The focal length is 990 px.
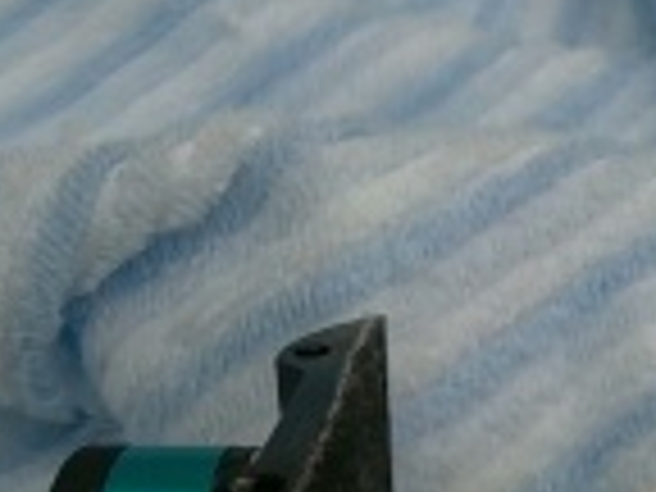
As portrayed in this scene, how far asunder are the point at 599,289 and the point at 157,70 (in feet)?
0.345

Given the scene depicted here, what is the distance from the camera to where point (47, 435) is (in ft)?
0.472

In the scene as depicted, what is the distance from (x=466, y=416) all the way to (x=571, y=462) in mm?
14

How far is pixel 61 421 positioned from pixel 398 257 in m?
0.052

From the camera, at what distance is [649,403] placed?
0.112m

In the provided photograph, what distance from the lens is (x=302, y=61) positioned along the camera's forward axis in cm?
19.8

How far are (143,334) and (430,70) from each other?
0.088 metres

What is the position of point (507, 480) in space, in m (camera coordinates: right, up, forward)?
(0.020, -0.026, 0.105)

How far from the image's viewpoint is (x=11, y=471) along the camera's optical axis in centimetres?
13.6

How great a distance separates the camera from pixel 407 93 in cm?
19.1

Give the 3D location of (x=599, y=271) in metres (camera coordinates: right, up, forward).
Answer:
(0.037, -0.003, 0.132)

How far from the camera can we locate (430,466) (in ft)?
0.356

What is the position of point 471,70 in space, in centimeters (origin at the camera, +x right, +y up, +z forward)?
(2.8, 3.3, 19.3)

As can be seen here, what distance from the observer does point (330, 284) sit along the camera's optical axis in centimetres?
13.3

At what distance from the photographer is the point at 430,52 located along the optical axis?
19.7cm

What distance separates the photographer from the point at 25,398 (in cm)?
13.6

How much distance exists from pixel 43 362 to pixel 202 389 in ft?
0.073
